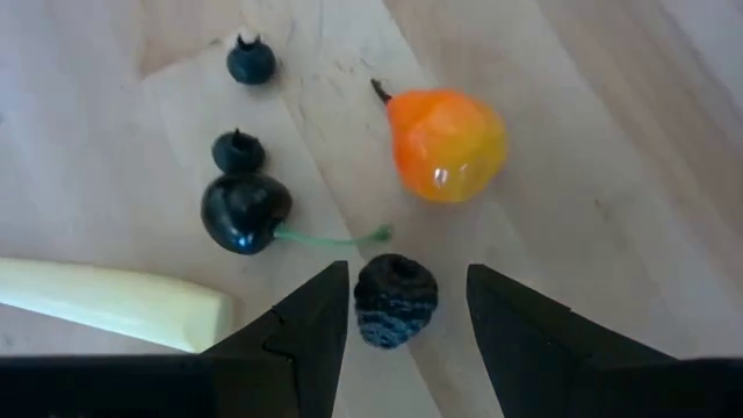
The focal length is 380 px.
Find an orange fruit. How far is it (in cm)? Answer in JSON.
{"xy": [447, 144], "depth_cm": 9.5}
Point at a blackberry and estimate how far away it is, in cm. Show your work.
Location: (395, 301)
Edges: (379, 346), (408, 259)
Span in pixels = sqrt((408 - 379)**2 + (346 - 259)**2) = 92 px
Real span ~ 2.6 cm
Distance from the camera = focal length * real span / span in pixels = 380 * 2.6 / 92 = 10.7 cm
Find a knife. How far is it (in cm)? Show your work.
Location: (110, 301)
Edges: (106, 329), (121, 270)
Span in pixels = sqrt((121 - 106)**2 + (329 - 270)**2) = 61 px
Real span ~ 1.8 cm
Distance from the camera = focal length * real span / span in pixels = 380 * 1.8 / 61 = 11.2 cm
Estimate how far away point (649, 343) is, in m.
0.109
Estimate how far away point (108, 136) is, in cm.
13.0
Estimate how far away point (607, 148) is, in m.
0.116
